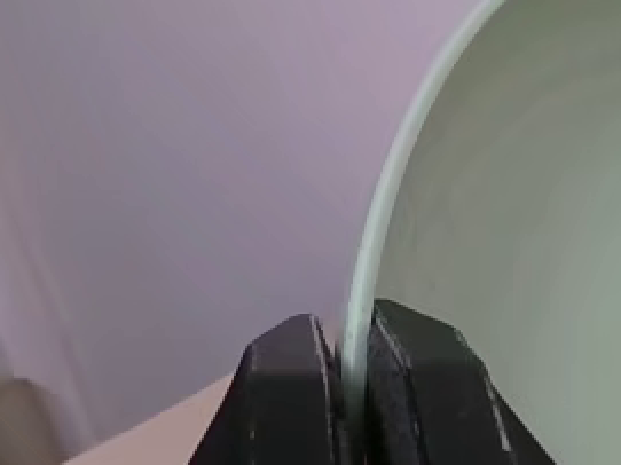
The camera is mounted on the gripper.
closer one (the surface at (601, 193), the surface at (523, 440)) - The surface at (523, 440).
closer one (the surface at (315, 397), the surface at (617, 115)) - The surface at (315, 397).
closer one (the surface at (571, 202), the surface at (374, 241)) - The surface at (374, 241).
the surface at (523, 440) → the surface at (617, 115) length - 88 mm.
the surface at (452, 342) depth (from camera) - 83 mm.
